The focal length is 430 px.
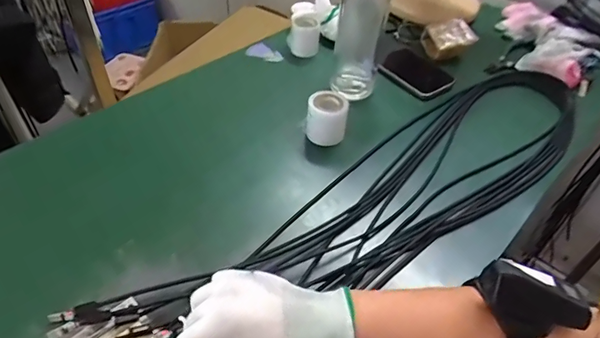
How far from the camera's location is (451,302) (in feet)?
1.08

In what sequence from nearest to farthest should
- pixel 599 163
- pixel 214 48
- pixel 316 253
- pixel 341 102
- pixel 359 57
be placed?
pixel 316 253 → pixel 341 102 → pixel 359 57 → pixel 599 163 → pixel 214 48

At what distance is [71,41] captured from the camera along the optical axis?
1024 mm

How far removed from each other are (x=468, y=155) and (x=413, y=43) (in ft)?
0.88

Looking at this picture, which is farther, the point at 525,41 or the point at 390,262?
the point at 525,41

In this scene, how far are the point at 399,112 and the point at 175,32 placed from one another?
4.223 feet

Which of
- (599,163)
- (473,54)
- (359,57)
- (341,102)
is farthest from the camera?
(599,163)

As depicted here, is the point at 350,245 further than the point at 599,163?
No

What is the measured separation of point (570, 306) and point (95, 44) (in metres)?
1.08

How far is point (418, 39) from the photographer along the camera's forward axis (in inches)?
29.22

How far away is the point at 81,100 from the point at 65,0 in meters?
0.46

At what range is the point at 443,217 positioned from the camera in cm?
49.4

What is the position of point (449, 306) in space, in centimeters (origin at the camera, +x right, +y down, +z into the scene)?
(11.2, 10.2, 32.4)

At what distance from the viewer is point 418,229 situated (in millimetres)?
477

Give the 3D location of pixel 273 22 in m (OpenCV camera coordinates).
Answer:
(-0.084, -0.467, 1.385)

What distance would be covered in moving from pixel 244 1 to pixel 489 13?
108.9 cm

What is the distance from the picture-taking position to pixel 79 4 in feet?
3.21

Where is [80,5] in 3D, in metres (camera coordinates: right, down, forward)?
(-0.496, -0.369, 0.979)

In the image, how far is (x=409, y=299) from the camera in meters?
0.33

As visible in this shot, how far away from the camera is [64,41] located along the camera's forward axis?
3.363 ft

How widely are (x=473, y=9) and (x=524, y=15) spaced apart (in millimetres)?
106

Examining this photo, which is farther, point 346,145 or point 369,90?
point 369,90

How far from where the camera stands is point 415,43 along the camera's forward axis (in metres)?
0.76
